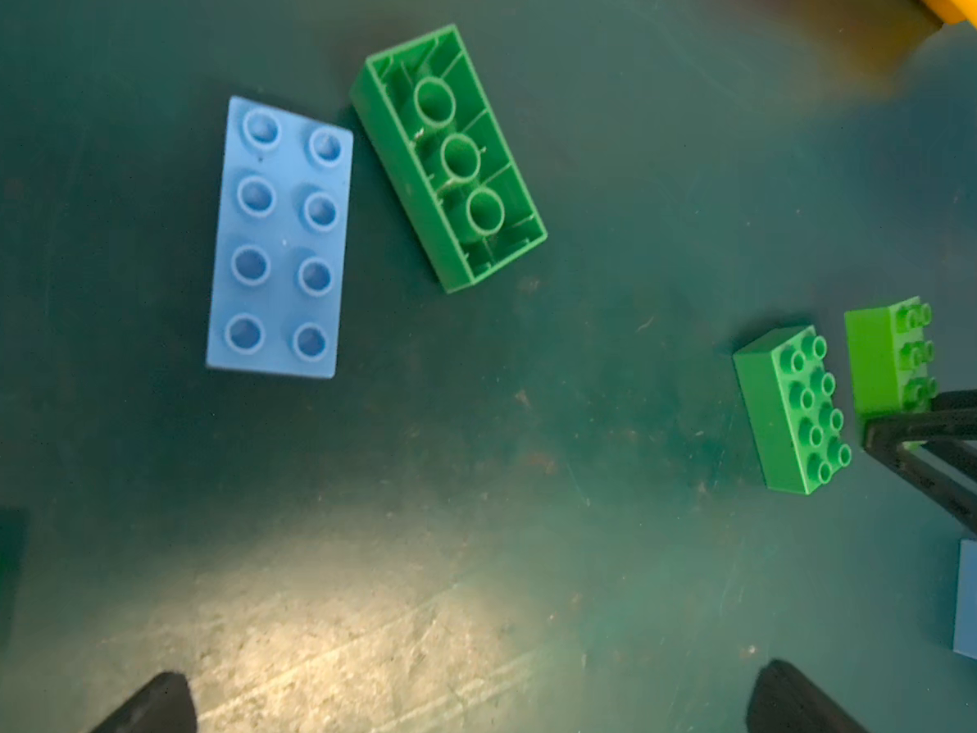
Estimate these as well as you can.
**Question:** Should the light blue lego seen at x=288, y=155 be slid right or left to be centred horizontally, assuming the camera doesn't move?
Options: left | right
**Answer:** right

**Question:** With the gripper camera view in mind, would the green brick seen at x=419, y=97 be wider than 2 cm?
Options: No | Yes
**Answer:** Yes

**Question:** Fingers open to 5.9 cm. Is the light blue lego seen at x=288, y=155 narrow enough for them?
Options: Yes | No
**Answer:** Yes

